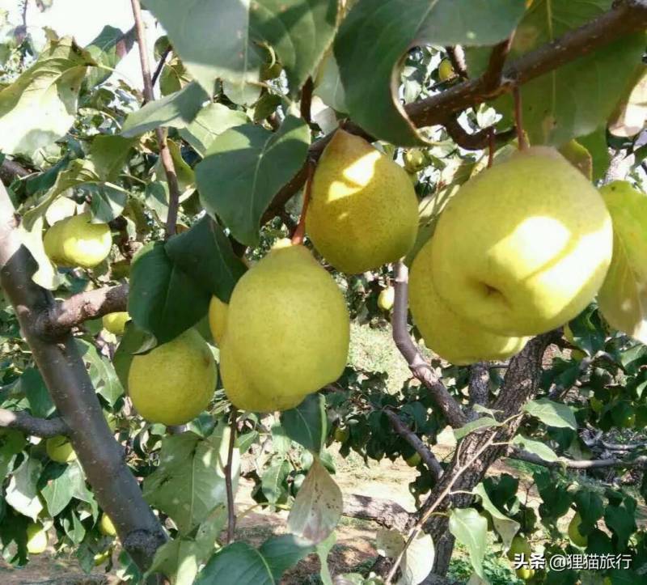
need width of the yellow pear located at [523, 245]

around 3.2 inches

If I'm looking through this camera, how far away is the yellow pear located at [523, 245]?

around 17.4 inches

